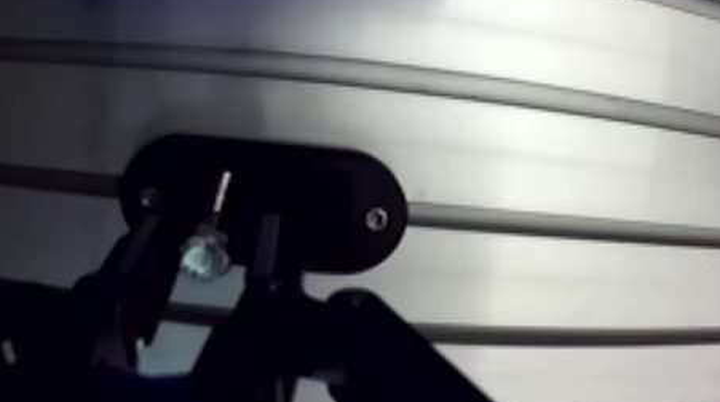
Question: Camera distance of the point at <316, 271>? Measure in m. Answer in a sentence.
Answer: Measured from the camera, the point at <316, 271> is 0.220 metres away.

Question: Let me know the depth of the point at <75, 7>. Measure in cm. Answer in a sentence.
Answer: Measured from the camera, the point at <75, 7> is 19.8 centimetres away.

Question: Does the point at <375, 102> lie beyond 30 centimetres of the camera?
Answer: No

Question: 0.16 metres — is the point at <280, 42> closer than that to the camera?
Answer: No

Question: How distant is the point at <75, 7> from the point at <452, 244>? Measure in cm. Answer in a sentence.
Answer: The vector from the point at <452, 244> to the point at <75, 7> has a length of 16.8 centimetres.

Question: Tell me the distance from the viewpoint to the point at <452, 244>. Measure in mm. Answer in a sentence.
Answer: The z-distance from the camera to the point at <452, 244> is 235 millimetres.

